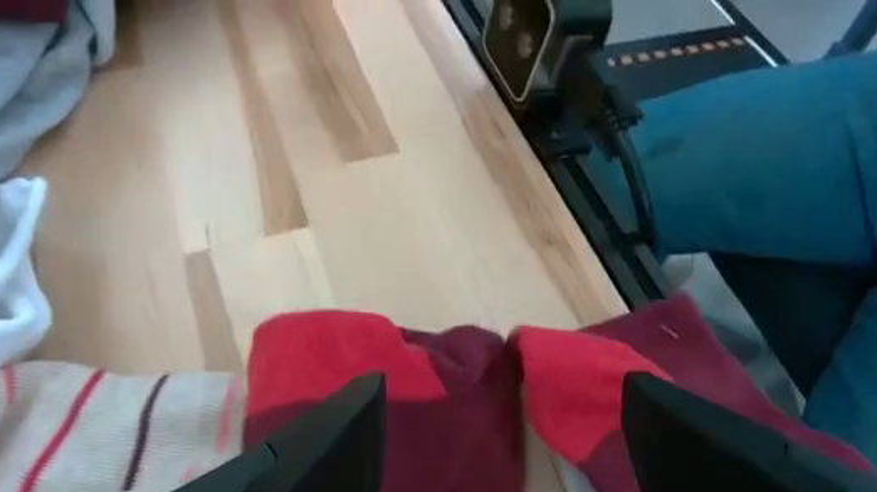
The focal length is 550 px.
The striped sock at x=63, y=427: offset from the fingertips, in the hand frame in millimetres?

Roughly 112 mm to the left, 22 mm down and 25 mm forward.

